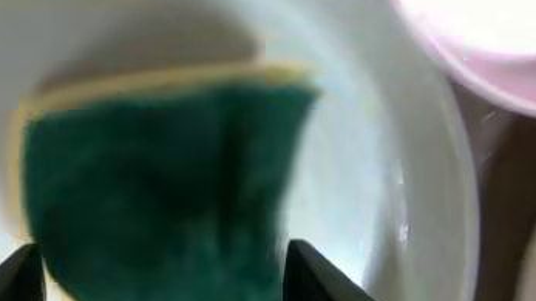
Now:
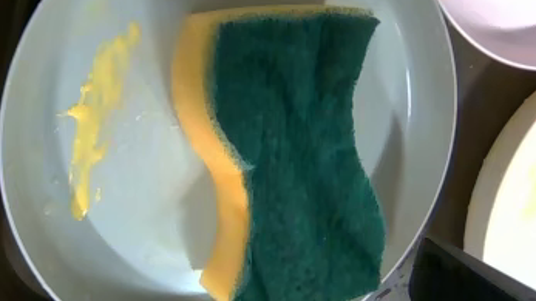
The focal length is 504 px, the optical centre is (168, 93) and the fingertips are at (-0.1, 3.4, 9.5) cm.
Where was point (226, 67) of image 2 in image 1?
[48, 197]
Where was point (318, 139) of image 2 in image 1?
[240, 281]
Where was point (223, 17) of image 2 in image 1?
[44, 109]
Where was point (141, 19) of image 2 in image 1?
out of view
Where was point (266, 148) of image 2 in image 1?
out of view
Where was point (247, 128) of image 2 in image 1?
[109, 289]
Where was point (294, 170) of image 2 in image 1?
out of view
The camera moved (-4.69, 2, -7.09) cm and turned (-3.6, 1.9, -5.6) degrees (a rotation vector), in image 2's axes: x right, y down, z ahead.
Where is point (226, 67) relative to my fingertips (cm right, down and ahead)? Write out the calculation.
Same point in image 1: (48, 197)
Lens distortion: small
Without the rotation = (48, 197) rotated by (3.6, -1.9, 5.6) degrees = (23, 152)
Shift in x = 23 − 226 = -203 px
Pixels from centre = 23 − 168 = -145 px
Depth = (focal length × move right − pixels from centre × move ahead) / shift = (504 × (-4.69) − (-145) × (-7.09)) / (-203) = (-2363.76 − 1028.05) / (-203) = -3391.81 / (-203) = 16.7 cm
Right of the camera = (x − centre x) × depth / focal length = (226 − 168) × 16.7 / 504 = 1.9 cm
Down from the camera = (y − centre y) × depth / focal length = (67 − 93) × 16.7 / 504 = -0.9 cm
From the fingertips = (right, down, depth) − fingertips = (1.9, -0.9, 16.7) − (-0.1, 3.4, 9.5) = (2.0, -4.3, 7.2) cm
Would the fingertips close on that exact spot? no
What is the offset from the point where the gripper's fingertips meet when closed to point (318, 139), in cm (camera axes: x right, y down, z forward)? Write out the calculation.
Same point in image 1: (240, 281)
Lens distortion: small
Without the rotation = (240, 281) rotated by (3.6, -1.9, 5.6) degrees = (205, 250)
Shift in x = 205 − 318 = -113 px
Pixels from centre = 205 − 168 = 37 px
Depth = (focal length × move right − pixels from centre × move ahead) / shift = (504 × (-4.69) − 37 × (-7.09)) / (-113) = (-2363.76 − (-262.33)) / (-113) = -2101.43 / (-113) = 18.6 cm
Right of the camera = (x − centre x) × depth / focal length = (318 − 168) × 18.6 / 504 = 5.5 cm
Down from the camera = (y − centre y) × depth / focal length = (139 − 93) × 18.6 / 504 = 1.7 cm
From the fingertips = (right, down, depth) − fingertips = (5.5, 1.7, 18.6) − (-0.1, 3.4, 9.5) = (5.6, -1.7, 9.1) cm
Would the fingertips close on that exact spot? no
